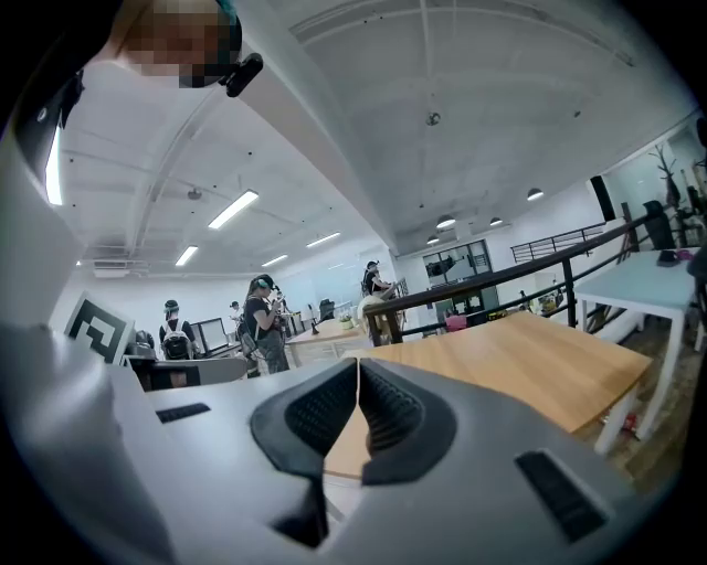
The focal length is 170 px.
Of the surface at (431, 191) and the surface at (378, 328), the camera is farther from the surface at (431, 191).
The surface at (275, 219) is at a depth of 4.3 m.
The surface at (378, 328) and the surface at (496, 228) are 7.6 m apart.
